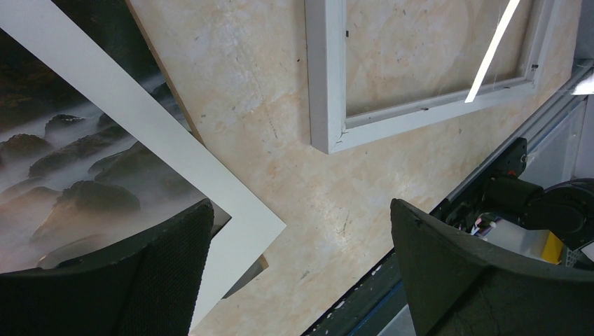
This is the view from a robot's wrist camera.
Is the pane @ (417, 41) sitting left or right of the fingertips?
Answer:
To bring the tool in line with the pane @ (417, 41), nudge it right.
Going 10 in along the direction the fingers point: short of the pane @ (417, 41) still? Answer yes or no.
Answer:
No
